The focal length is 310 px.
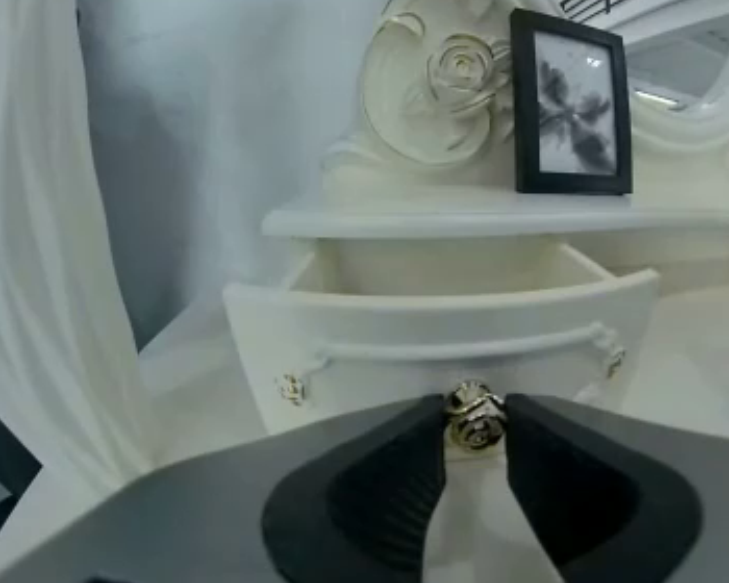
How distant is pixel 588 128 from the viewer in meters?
0.19

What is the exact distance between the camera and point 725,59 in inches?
6.86

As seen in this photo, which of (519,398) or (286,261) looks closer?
(519,398)

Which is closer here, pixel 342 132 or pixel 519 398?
pixel 519 398

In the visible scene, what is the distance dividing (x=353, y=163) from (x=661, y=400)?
0.29 meters

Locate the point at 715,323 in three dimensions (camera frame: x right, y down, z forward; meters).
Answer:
(0.291, 0.044, 0.163)

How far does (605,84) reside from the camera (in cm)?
17.7

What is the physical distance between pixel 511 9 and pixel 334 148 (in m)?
0.20

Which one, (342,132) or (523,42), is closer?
(523,42)

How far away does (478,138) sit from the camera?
9.43 inches

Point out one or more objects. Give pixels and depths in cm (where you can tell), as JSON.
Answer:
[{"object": "small white drawer", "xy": [440, 325]}, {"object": "little metal knob", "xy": [475, 413], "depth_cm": 10.2}]

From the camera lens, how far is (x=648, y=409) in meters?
0.13

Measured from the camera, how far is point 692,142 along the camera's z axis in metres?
0.20

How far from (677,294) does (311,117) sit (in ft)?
1.33

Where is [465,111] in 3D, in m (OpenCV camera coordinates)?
(0.076, -0.148, 0.221)

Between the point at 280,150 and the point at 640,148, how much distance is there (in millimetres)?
373

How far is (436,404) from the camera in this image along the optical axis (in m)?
0.10

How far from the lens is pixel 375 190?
26.3 centimetres
